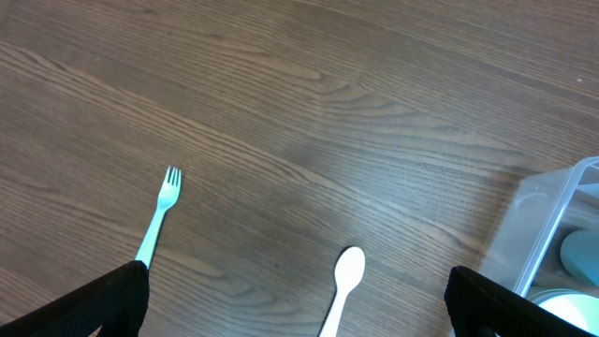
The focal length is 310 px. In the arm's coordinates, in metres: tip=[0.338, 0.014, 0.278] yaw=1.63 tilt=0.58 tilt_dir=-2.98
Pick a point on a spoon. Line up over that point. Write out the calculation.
Spoon: pixel (350, 266)
Spot straight below the gripper: (313, 224)
Error right in the image ≈ 0.044 m
Error up in the image ≈ -0.049 m
Image right, in the arm's axes = (cos(yaw), sin(yaw)) = (cos(1.63), sin(1.63)) = (-0.059, 0.998)
Image up, in the arm's axes = (-sin(yaw), cos(yaw)) = (-0.998, -0.059)
Move = error right · image right + error up · image up = 0.044 · (-0.059, 0.998) + (-0.049) · (-0.998, -0.059) = (0.046, 0.047) m
New position = tip + move = (0.338, 0.014) + (0.046, 0.047) = (0.384, 0.061) m
Distance to move = √(0.046² + 0.047²) = 0.066 m
Lined up before moving (within 0.02 m)? 0.066 ≥ 0.02, so no
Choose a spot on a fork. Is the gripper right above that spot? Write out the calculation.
Fork: pixel (171, 183)
Spot straight below the gripper: (313, 224)
Error right in the image ≈ -0.182 m
Error up in the image ≈ 0.048 m
Image right, in the arm's axes = (cos(yaw), sin(yaw)) = (cos(1.63), sin(1.63)) = (-0.059, 0.998)
Image up, in the arm's axes = (-sin(yaw), cos(yaw)) = (-0.998, -0.059)
Move = error right · image right + error up · image up = -0.182 · (-0.059, 0.998) + 0.048 · (-0.998, -0.059) = (-0.037, -0.184) m
New position = tip + move = (0.338, 0.014) + (-0.037, -0.184) = (0.301, -0.170) m
Distance to move = √((-0.037)² + (-0.184)²) = 0.188 m
Lined up (within 0.02 m)? 0.188 ≥ 0.02, so no
